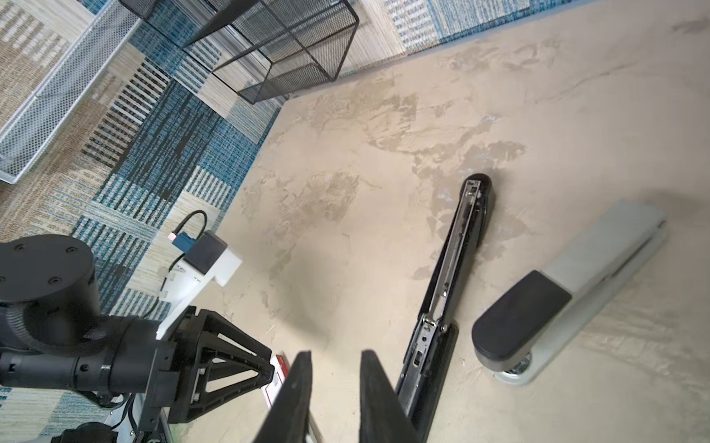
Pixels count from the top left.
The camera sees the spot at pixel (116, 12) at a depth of 522 millimetres.
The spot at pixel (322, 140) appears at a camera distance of 555 millimetres.
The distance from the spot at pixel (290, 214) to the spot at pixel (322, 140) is 159 millimetres.
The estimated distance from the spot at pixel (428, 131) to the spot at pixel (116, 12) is 674 millimetres.
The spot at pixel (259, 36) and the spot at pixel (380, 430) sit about 747 millimetres from each other.
